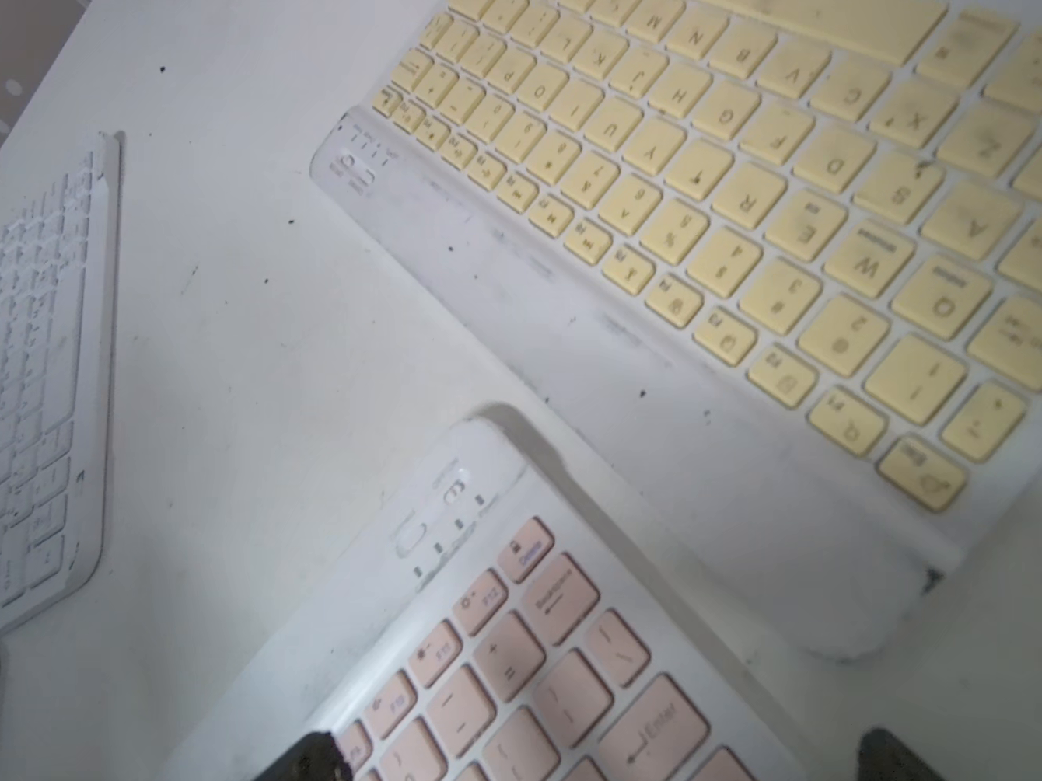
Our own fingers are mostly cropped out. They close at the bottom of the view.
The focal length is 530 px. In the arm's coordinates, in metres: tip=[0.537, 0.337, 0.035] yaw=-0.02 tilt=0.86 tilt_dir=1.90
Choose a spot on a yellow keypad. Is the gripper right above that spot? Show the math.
Yellow keypad: pixel (1026, 341)
Going straight down, the gripper lands at: (623, 747)
Gap right in the image ≈ 0.082 m
Gap up in the image ≈ 0.070 m
Image right, in the arm's axes = (cos(yaw), sin(yaw)) = (cos(-0.02), sin(-0.02)) = (1.000, -0.020)
Image up, in the arm's axes = (-sin(yaw), cos(yaw)) = (0.020, 1.000)
Move = gap right * image right + gap up * image up = 0.082 * (1.000, -0.020) + 0.070 * (0.020, 1.000) = (0.083, 0.068) m
Target = tip + move = (0.537, 0.337) + (0.083, 0.068) = (0.620, 0.405) m
Length of the move = sqrt(0.083^2 + 0.068^2) = 0.107 m
Lined up (within 0.02 m)? 0.107 >= 0.02, so no
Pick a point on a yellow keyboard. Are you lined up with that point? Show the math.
Yellow keyboard: pixel (813, 176)
Going straight down, the gripper lands at: (623, 747)
Gap right in the image ≈ 0.050 m
Gap up in the image ≈ 0.116 m
Image right, in the arm's axes = (cos(yaw), sin(yaw)) = (cos(-0.02), sin(-0.02)) = (1.000, -0.020)
Image up, in the arm's axes = (-sin(yaw), cos(yaw)) = (0.020, 1.000)
Move = gap right * image right + gap up * image up = 0.050 * (1.000, -0.020) + 0.116 * (0.020, 1.000) = (0.052, 0.115) m
Target = tip + move = (0.537, 0.337) + (0.052, 0.115) = (0.589, 0.452) m
Length of the move = sqrt(0.052^2 + 0.115^2) = 0.126 m
Lined up (within 0.02 m)? 0.126 >= 0.02, so no
